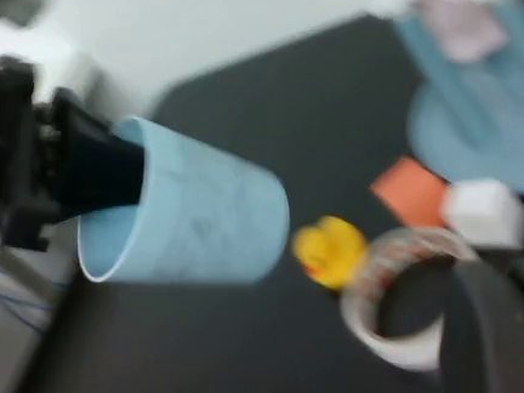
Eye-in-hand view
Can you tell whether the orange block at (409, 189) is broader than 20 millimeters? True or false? true
